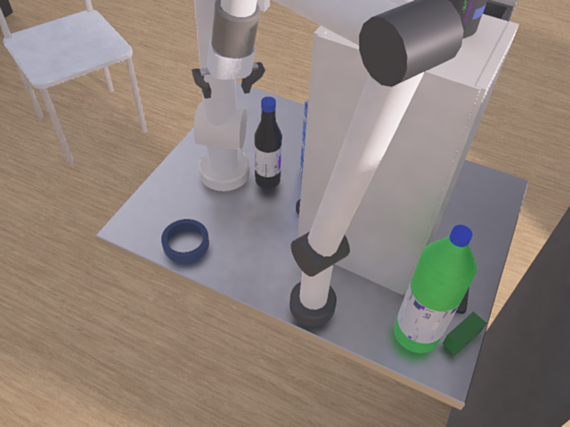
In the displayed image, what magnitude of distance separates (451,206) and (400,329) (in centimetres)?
37.1

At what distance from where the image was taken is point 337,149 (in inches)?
35.97

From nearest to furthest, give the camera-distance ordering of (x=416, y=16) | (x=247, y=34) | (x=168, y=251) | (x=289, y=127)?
1. (x=416, y=16)
2. (x=247, y=34)
3. (x=168, y=251)
4. (x=289, y=127)

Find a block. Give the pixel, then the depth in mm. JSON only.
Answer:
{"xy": [464, 333], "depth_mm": 1019}

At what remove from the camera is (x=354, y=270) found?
1.130m

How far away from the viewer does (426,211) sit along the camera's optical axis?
0.912 metres

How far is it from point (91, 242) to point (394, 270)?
63.10 inches

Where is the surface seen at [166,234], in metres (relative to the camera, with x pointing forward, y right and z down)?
(1.154, -0.247, 0.044)

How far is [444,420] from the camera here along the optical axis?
188.2cm

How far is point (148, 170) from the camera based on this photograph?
8.448 ft

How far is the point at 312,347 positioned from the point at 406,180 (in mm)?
1278

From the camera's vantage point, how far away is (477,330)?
1.023 meters

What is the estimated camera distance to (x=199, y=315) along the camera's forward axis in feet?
6.910

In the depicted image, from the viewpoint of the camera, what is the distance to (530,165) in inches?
105.28

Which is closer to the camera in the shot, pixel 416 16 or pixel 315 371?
pixel 416 16

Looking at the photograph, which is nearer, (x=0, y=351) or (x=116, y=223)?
(x=116, y=223)

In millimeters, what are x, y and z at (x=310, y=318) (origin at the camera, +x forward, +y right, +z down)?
(1031, 47, 195)

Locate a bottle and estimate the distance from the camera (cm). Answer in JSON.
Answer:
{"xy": [435, 291], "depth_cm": 87.0}

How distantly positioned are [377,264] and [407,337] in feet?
0.496
